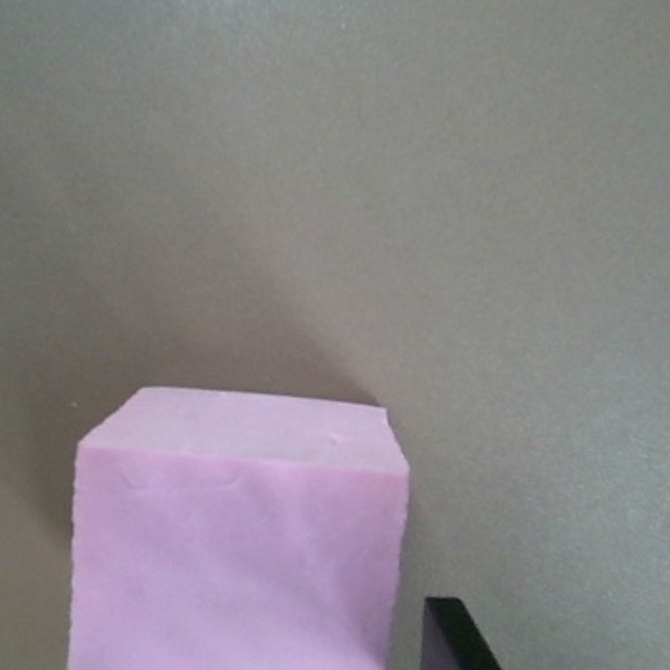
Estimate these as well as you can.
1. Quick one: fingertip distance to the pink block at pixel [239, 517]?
Estimated at 4.2 cm.
